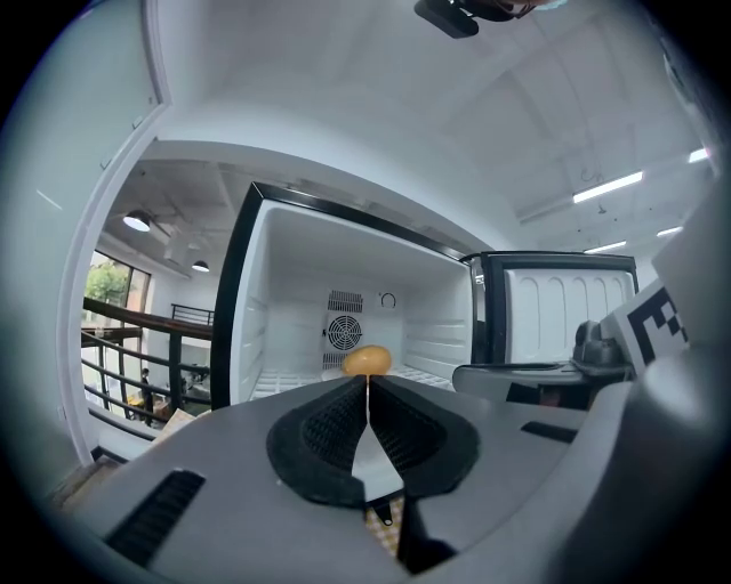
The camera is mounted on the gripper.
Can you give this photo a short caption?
Gripper reaching into an open mini fridge
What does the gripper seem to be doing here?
It seems to be putting a yellow-orange rounded item into a small open fridge, or taking it out.
Could you estimate how far point (329,317) is from the camera, in centimeters? Format: JSON
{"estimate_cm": 39.8}
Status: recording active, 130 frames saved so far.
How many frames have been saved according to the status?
130 frames
Camera-wise, the fruit at (366,361) or point (326,167), which is closer? Format: JSON
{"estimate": "fruit at (366,361)"}
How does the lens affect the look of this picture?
It's a wide fisheye view, with curved lines and dark, rounded corners.
Which of point (450,217) and point (512,234) is at the front, depth-wise? Format: JSON
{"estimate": "point (450,217)"}
